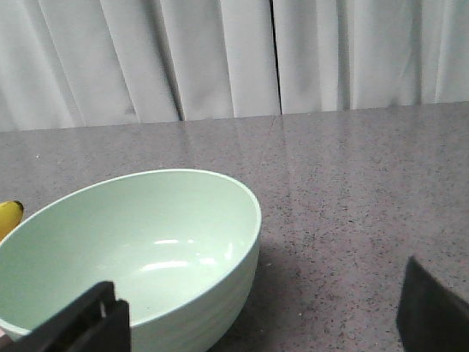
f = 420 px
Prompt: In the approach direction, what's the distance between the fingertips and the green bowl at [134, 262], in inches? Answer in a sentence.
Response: The green bowl at [134, 262] lies ahead of the gripper tips, along the gripper axis, by 10 in.

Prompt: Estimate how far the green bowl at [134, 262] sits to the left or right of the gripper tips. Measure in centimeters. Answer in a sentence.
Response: The lateral move that lines the hand up with the green bowl at [134, 262] is 12 cm to the left.

